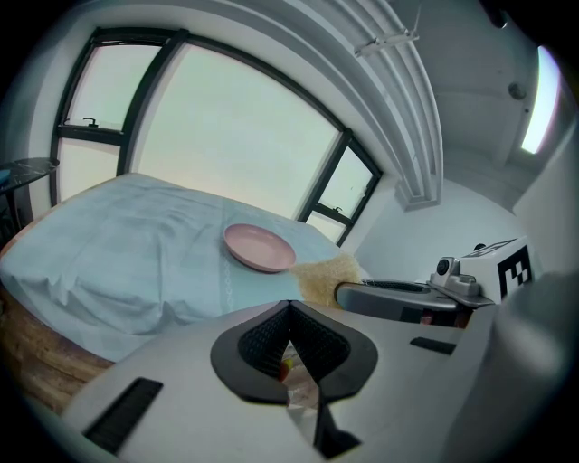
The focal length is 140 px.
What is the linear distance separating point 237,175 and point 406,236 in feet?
8.40

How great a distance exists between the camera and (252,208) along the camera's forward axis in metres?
0.87

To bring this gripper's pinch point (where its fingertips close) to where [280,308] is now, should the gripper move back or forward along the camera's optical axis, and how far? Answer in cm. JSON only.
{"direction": "back", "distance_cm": 2.0}

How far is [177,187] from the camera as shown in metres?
0.60

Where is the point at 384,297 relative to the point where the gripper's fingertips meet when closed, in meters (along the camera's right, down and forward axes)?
(0.066, -0.003, -0.024)

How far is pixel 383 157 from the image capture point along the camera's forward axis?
1268mm

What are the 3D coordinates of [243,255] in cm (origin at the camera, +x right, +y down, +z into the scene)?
(-13.4, 7.0, 39.2)

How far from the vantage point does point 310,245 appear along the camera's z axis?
729mm

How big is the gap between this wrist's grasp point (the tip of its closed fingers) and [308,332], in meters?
0.04

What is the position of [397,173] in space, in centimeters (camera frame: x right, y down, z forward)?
(139.0, -75.6, 139.3)

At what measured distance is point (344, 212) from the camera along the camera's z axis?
173.0 cm

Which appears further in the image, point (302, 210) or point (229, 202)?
point (302, 210)

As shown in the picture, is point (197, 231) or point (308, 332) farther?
point (197, 231)

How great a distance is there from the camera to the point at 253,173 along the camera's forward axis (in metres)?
1.08

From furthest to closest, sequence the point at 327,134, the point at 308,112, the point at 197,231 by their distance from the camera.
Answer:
the point at 327,134 > the point at 308,112 > the point at 197,231

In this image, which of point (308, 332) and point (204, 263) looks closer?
point (308, 332)

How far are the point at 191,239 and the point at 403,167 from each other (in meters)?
2.24

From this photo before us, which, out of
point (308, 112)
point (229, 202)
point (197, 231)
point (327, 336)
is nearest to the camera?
point (327, 336)

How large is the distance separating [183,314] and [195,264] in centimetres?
12.0

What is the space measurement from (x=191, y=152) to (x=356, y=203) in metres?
1.93

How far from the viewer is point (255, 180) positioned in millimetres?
1116

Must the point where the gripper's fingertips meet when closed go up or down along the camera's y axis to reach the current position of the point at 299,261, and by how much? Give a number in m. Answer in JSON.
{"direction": "down", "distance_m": 0.060}

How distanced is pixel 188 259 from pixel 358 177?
183.8cm

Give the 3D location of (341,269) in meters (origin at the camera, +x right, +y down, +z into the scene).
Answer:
(0.051, 0.036, 0.125)

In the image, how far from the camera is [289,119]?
0.96m

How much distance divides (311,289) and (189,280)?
23.8 cm

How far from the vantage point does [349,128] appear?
1108mm
